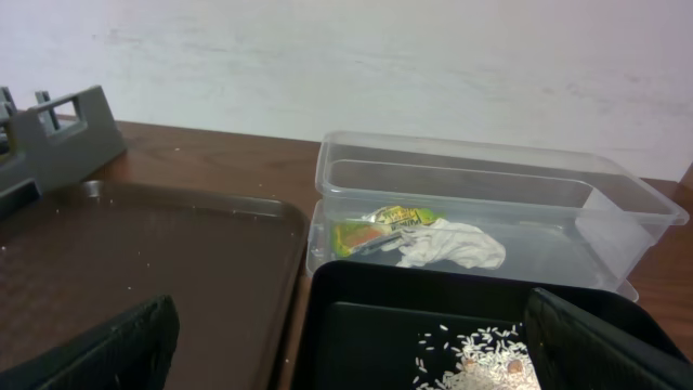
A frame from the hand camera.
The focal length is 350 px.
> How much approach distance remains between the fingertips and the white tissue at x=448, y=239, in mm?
Roughly 222 millimeters ahead of the tips.
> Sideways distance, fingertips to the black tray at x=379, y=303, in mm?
Probably 31 millimeters to the right.
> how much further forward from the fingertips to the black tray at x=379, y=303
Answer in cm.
17 centimeters in the pointing direction.
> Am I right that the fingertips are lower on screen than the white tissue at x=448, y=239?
Yes.
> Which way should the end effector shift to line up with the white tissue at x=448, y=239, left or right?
Going by the photo, right.
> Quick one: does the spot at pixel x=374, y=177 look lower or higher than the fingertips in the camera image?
The spot at pixel x=374, y=177 is higher in the camera image.
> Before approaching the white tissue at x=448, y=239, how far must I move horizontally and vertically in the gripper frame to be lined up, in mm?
It's 102 millimeters to the right and 112 millimeters down.
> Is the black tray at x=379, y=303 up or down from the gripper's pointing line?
To aim directly at the black tray at x=379, y=303, the end effector must shift, in its own frame, down.
